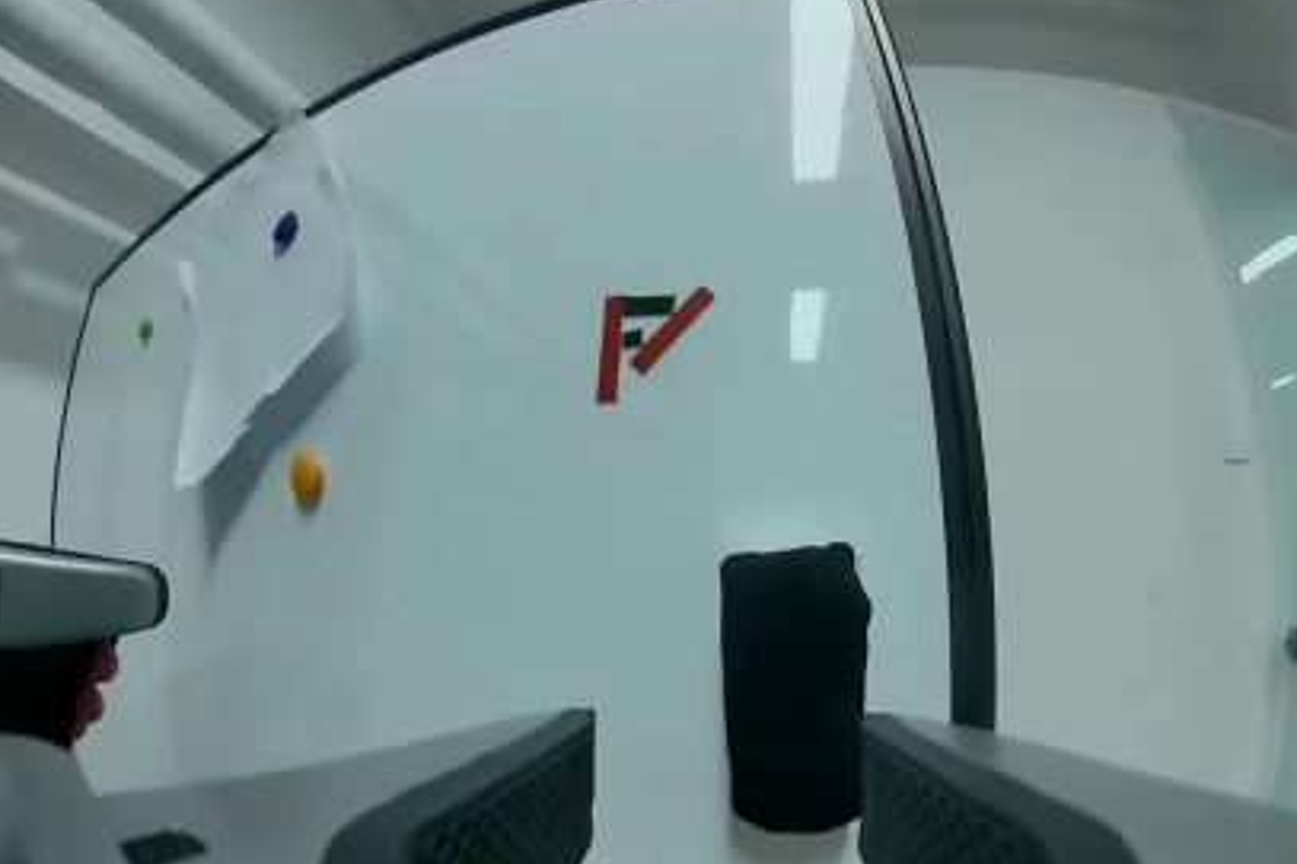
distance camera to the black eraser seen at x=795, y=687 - 18 cm
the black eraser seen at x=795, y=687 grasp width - 6 cm
